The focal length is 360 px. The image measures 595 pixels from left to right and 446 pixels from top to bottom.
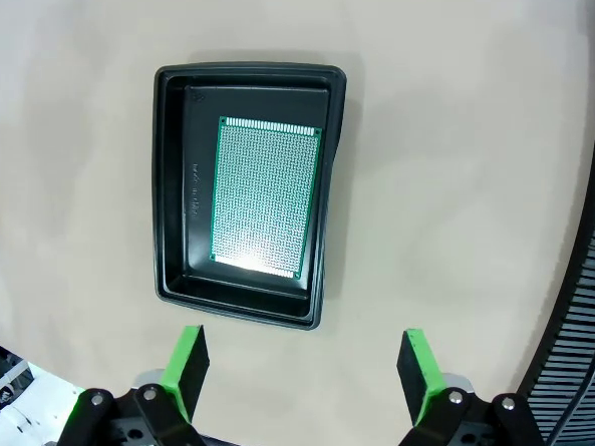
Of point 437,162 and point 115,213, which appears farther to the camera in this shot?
point 115,213

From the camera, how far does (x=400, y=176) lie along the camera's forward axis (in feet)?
0.82

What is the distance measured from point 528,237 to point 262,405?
0.30m

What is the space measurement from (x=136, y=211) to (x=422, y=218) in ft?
0.81

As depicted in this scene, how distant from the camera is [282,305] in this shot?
281 millimetres

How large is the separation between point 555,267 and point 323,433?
0.28 m

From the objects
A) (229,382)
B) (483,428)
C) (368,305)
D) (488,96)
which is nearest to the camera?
(483,428)

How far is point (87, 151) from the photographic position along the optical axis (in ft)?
0.99

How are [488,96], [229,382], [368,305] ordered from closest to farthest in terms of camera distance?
[488,96] → [368,305] → [229,382]

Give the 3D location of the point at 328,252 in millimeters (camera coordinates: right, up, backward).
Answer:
(24, -23, -277)

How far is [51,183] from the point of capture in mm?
324

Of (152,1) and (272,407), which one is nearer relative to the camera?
(152,1)

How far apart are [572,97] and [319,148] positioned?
204 mm

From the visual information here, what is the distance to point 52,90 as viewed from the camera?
0.30m

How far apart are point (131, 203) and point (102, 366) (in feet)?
0.76

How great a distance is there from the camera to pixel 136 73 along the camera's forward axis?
0.894 ft

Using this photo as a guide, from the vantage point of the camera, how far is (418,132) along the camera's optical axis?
0.24 meters

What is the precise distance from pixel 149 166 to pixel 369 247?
19.8cm

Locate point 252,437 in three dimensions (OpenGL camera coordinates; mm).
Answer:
(-52, -243, -354)

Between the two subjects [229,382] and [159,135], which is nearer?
[159,135]

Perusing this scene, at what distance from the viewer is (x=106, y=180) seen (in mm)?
306

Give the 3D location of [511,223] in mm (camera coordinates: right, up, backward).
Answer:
(162, 1, -239)

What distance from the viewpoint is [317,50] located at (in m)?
0.24
